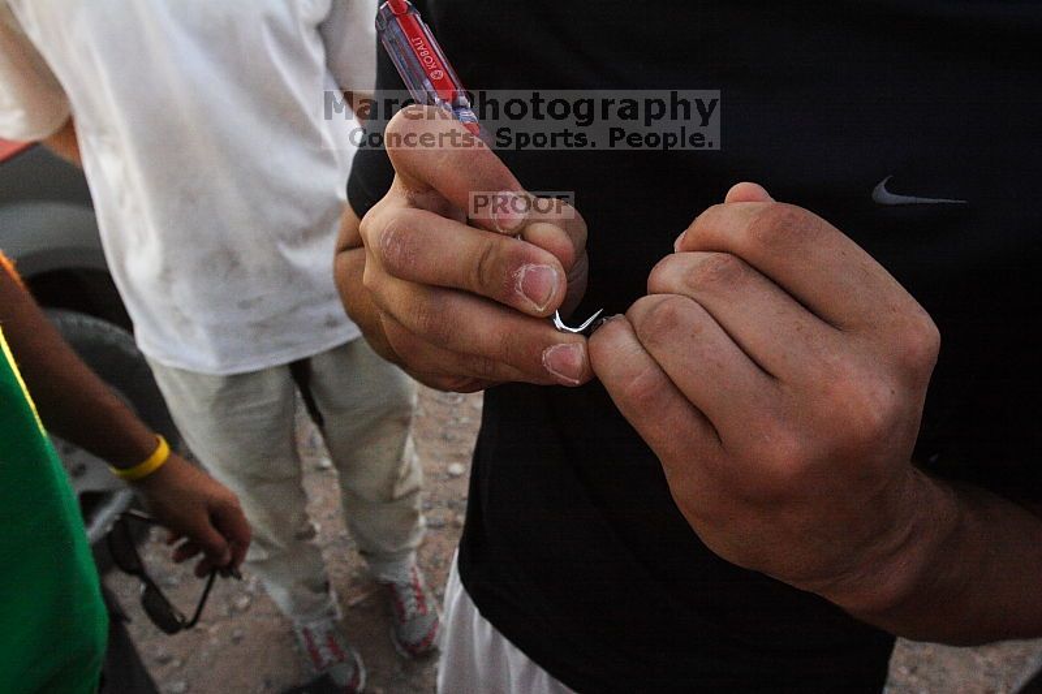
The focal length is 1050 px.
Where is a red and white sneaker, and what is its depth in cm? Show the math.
Position in the image: (413, 615)
Edge pixels: (409, 569), (420, 655)
Size in pixels = sqrt((420 - 409)^2 + (655 - 569)^2) = 87 px
Physical size: about 13.6 cm
Depth = focal length * physical size / size in pixels = 1050 * 13.6 / 87 = 164.1 cm
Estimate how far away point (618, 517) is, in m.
0.876
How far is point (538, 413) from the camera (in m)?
0.889
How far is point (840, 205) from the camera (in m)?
0.765
